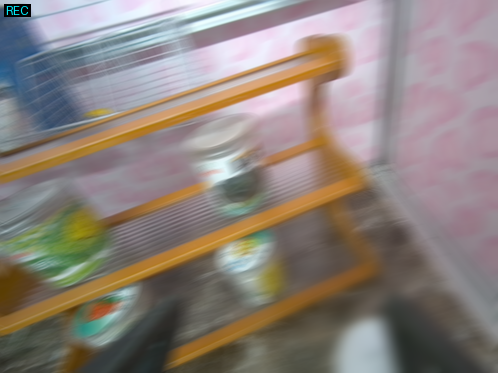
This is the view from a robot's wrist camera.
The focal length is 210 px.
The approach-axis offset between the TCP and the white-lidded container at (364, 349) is 0.051 meters.
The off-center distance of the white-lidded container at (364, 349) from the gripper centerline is 0.080 meters to the right.
